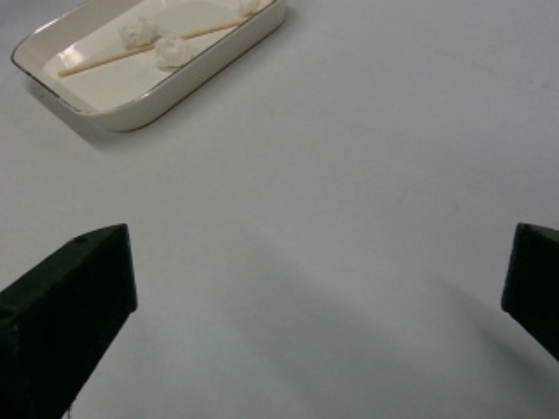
Pixel (329, 336) and pixel (154, 262): which one is nearer to the camera?

pixel (329, 336)

In this picture, how far from the camera is pixel (105, 157)?

approx. 19.0cm

For this image, determine the depth of pixel (430, 350).

approx. 10.5cm

nearer the camera? pixel (240, 364) or pixel (498, 44)

pixel (240, 364)

How far would I have to move to get from pixel (154, 262) to pixel (240, 364) in a straight line?

approx. 5.3cm

